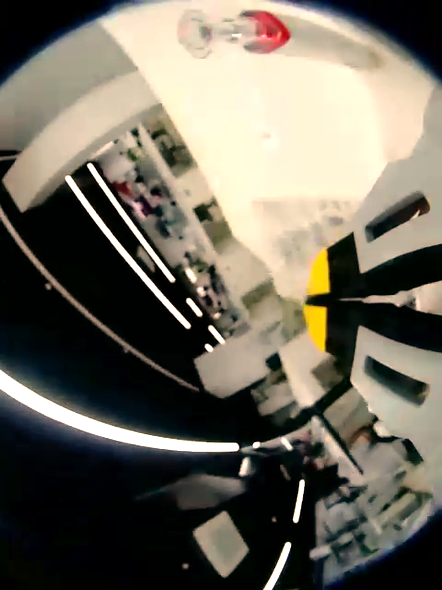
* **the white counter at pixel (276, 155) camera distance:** 28.5 cm
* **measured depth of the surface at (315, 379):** 155.1 cm
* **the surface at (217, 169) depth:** 57.3 cm
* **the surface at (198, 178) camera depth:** 183.2 cm
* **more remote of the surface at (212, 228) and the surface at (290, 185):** the surface at (212, 228)
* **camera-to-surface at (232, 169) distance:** 48.2 cm
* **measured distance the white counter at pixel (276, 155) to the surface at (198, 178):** 188.8 cm
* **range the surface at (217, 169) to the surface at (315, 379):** 178.3 cm
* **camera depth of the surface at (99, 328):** 242.5 cm
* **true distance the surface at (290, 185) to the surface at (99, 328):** 291.8 cm
